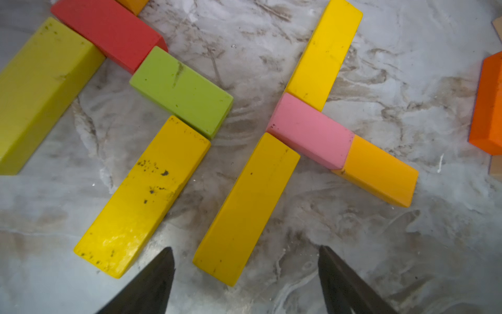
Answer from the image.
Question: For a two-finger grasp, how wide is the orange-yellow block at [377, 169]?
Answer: 0.031 metres

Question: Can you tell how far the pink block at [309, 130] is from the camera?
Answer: 0.125 metres

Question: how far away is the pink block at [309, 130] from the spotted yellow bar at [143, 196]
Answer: 0.115 metres

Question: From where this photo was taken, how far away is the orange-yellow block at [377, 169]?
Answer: 0.131 metres

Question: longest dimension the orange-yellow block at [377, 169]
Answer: 0.059 metres

